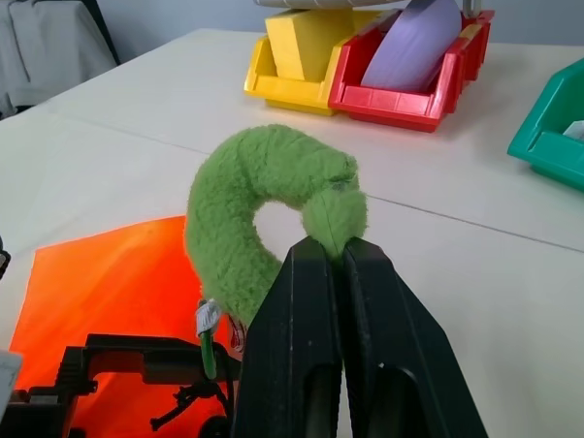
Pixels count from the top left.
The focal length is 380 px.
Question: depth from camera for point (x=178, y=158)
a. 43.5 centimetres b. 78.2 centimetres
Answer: a. 43.5 centimetres

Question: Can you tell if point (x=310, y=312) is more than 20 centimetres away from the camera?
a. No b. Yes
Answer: a. No

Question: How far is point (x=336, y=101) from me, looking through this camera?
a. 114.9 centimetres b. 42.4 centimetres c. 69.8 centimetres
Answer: b. 42.4 centimetres

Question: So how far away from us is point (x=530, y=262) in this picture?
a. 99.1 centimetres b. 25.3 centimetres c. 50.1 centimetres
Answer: b. 25.3 centimetres

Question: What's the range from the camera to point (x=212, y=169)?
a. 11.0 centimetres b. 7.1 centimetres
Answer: a. 11.0 centimetres

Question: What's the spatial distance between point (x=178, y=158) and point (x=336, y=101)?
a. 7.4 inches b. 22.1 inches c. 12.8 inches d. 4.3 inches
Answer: a. 7.4 inches

